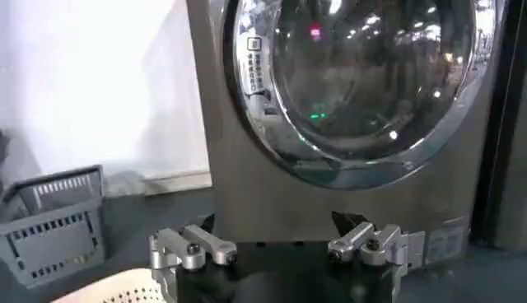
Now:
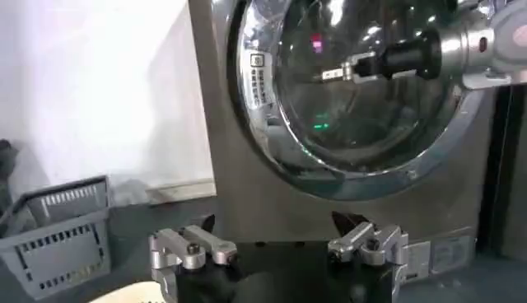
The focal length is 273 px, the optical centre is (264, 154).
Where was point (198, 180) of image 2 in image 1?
[195, 171]
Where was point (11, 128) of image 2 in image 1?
[3, 117]
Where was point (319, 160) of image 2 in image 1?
[317, 149]
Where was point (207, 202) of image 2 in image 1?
[204, 194]
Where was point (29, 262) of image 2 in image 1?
[20, 250]
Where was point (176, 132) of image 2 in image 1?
[171, 123]
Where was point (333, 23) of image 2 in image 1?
[332, 10]
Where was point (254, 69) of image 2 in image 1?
[250, 53]
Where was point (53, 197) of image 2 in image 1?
[46, 186]
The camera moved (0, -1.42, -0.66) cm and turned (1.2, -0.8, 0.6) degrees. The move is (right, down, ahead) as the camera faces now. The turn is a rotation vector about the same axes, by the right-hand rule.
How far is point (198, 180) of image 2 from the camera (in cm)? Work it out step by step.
Same point in image 1: (195, 171)
Lens distortion: small
With the camera's turn undone = (195, 171) rotated by (-1.2, 0.8, -0.6) degrees = (199, 177)
Disparity in y = 177 - 180 = -3 px, too small to triangulate
Estimated depth: about 140.6 cm
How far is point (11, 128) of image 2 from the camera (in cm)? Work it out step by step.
Same point in image 1: (3, 117)
Lens distortion: small
With the camera's turn undone = (3, 117) rotated by (-1.2, 0.8, -0.6) degrees = (10, 126)
Disparity in y = 126 - 128 = -2 px, too small to triangulate
Estimated depth: about 127.5 cm
